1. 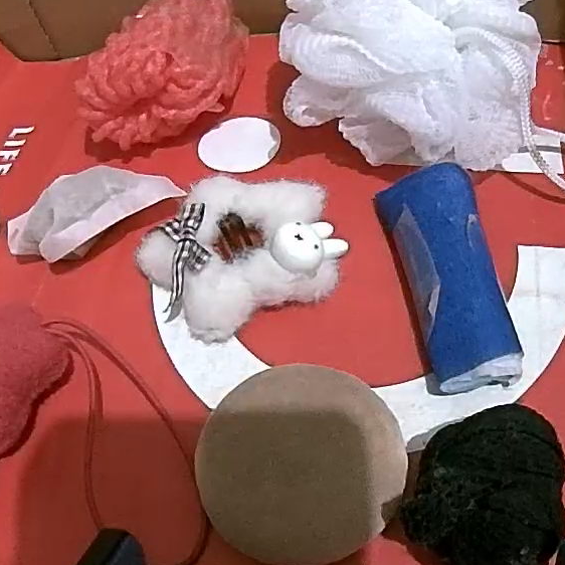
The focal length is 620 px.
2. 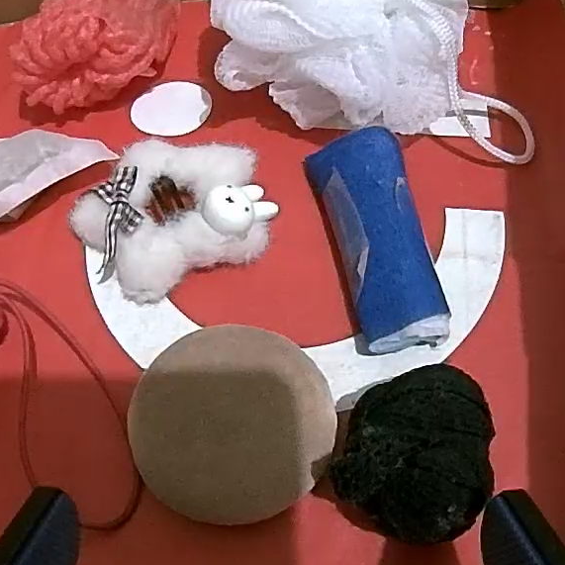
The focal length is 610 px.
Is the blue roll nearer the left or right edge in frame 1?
right
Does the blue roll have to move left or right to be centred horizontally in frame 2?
left
